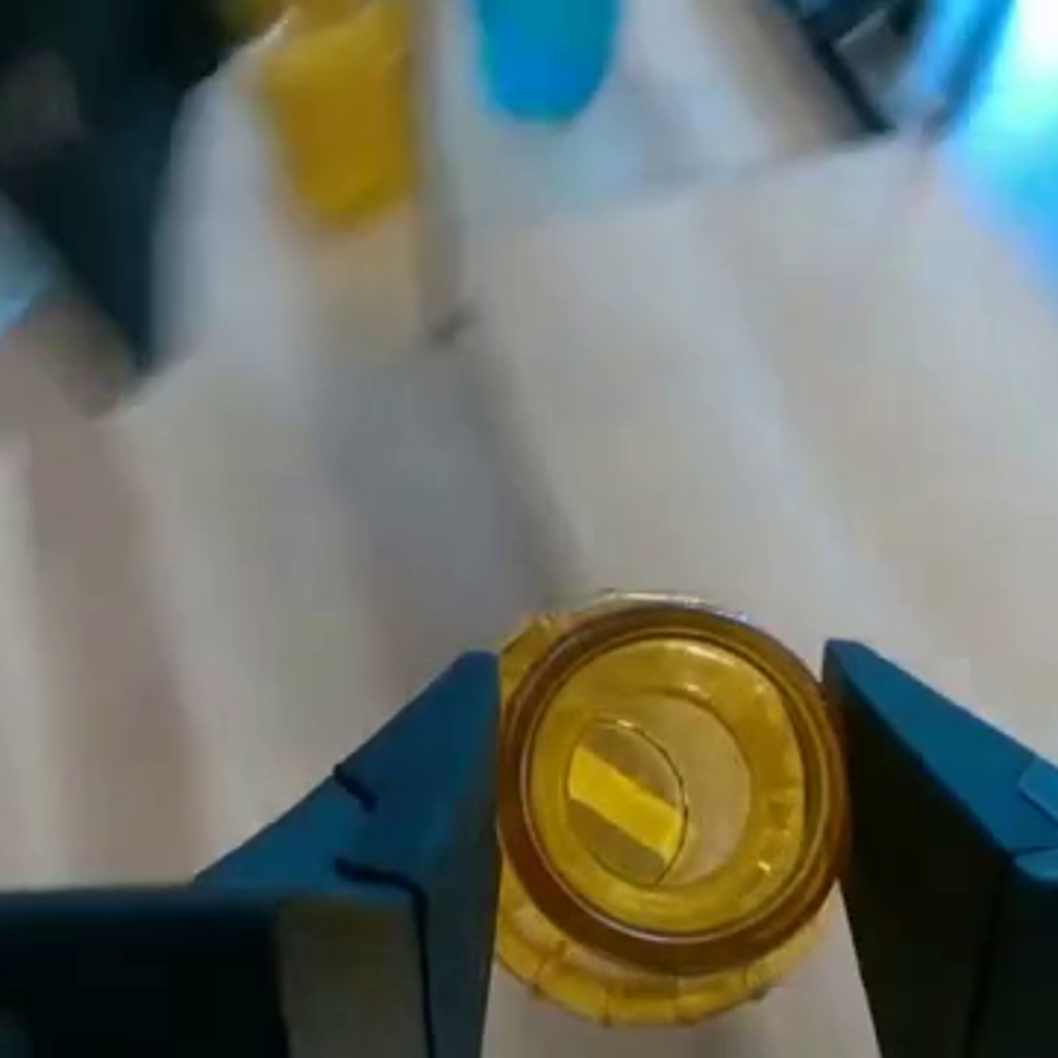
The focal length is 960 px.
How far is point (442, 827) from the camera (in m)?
0.066
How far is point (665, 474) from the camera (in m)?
0.295
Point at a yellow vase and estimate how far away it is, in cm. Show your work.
Position in the image: (333, 63)
Endpoints: (270, 113), (411, 107)
Span in the image = sqrt((411 - 270)**2 + (113 - 107)**2) = 141 px
Real span ~ 5.3 cm
Depth = focal length * real span / span in the image = 960 * 5.3 / 141 = 36.1 cm
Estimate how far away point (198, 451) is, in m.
0.340
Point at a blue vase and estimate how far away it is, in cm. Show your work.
Position in the image: (556, 69)
Endpoints: (483, 60), (609, 60)
Span in the image = 609 - 483 = 126 px
Real span ~ 5.3 cm
Depth = focal length * real span / span in the image = 960 * 5.3 / 126 = 40.4 cm
